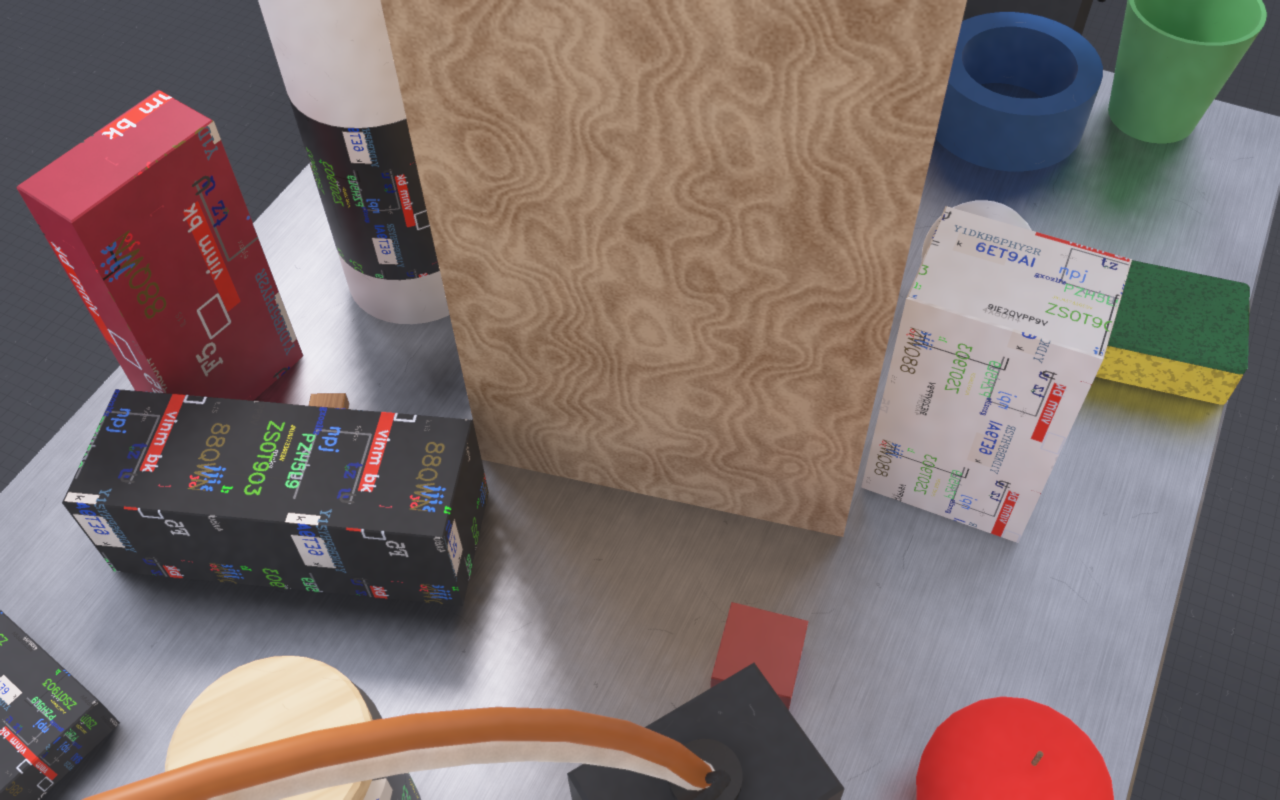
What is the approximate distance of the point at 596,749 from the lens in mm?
431

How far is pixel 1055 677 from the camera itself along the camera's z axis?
598 mm

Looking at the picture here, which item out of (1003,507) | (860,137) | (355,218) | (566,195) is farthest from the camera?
(355,218)

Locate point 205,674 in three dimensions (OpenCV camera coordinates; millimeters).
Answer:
(-218, 138, 607)

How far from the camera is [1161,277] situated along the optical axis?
2.322 ft

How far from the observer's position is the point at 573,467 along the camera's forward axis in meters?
0.663

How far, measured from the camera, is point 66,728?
0.562 metres

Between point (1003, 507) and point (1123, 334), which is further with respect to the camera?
point (1123, 334)

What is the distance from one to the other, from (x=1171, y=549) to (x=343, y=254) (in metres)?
0.491

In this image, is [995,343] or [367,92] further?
[367,92]

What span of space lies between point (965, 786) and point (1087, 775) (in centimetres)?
5.0

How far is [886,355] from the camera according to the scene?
72.1 cm

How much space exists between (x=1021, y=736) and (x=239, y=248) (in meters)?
0.452

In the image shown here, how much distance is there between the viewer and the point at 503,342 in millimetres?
588

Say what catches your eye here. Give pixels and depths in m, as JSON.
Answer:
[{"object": "box", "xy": [283, 495], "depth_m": 0.587}]

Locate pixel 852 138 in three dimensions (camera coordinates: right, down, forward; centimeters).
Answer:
(7.6, -9.4, 43.5)

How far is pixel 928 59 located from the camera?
1.316ft

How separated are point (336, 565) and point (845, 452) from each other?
259 millimetres
